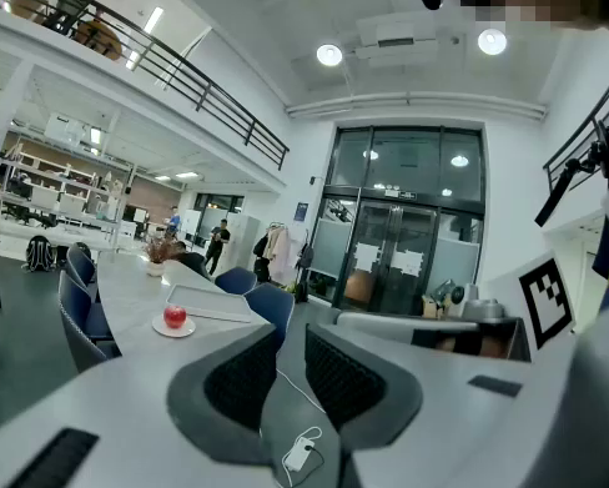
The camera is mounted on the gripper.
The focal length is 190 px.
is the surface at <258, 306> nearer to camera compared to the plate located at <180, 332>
no
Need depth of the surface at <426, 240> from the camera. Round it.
About 339 cm.
